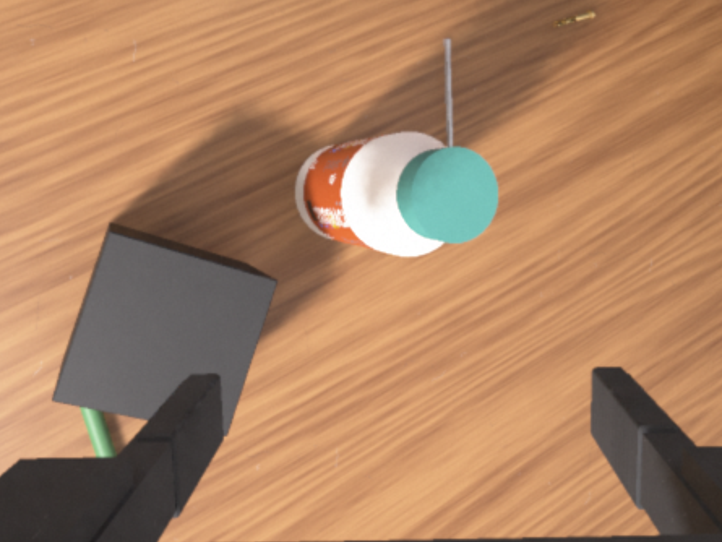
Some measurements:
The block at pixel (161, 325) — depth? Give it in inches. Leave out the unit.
9.9
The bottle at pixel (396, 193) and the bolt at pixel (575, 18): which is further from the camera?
bolt
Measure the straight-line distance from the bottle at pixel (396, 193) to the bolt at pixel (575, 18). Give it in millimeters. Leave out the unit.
195
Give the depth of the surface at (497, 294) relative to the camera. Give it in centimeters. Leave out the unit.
36.8
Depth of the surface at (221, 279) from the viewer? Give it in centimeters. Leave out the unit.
25.6
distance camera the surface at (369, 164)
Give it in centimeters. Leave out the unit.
24.7
